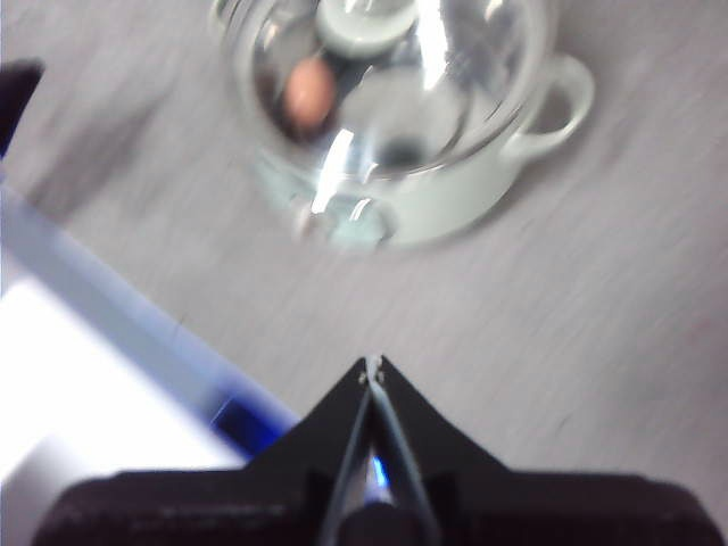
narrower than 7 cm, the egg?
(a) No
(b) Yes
(b) Yes
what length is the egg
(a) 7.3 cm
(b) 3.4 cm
(a) 7.3 cm
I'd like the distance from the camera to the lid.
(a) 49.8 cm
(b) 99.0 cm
(a) 49.8 cm
